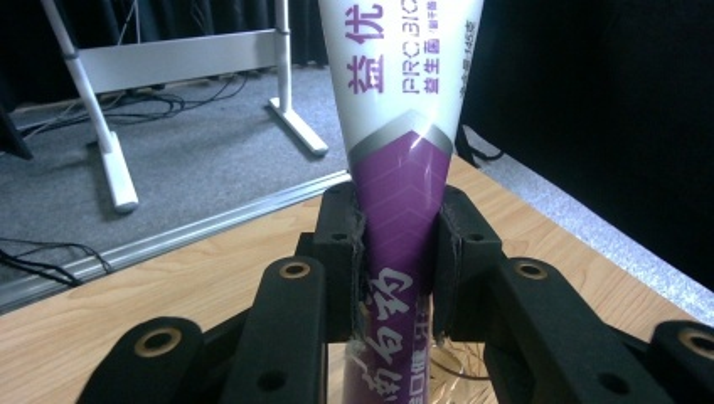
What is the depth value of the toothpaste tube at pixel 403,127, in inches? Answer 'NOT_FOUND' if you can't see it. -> 3.3 inches.
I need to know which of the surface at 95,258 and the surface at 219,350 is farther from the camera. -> The surface at 95,258.
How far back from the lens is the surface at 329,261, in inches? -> 3.1 inches.
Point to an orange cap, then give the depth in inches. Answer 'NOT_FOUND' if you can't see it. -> NOT_FOUND
